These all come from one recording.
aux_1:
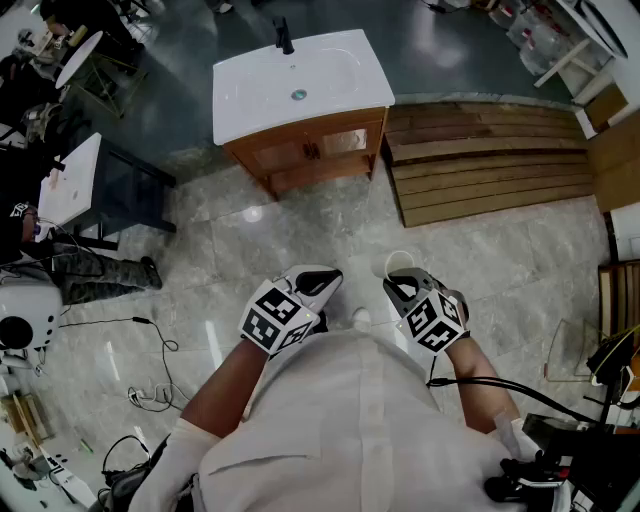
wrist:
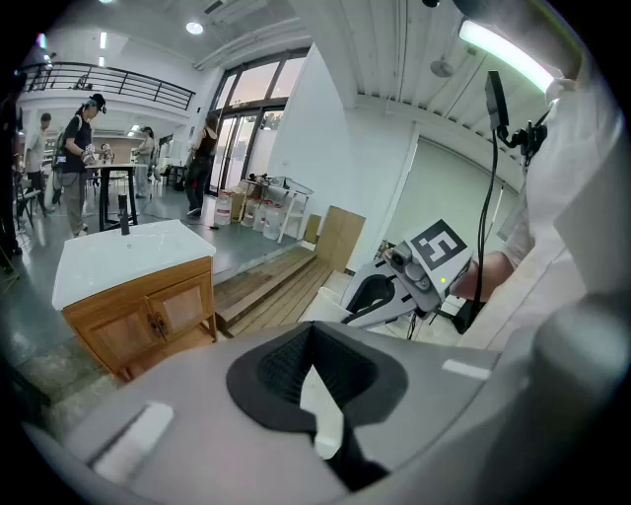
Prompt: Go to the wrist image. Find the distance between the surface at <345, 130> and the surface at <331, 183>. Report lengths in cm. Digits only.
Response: 90

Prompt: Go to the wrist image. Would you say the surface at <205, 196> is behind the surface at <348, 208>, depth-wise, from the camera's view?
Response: Yes

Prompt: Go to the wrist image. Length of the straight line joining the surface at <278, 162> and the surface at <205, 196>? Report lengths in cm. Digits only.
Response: 238

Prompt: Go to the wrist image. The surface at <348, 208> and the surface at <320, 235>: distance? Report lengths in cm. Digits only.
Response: 61

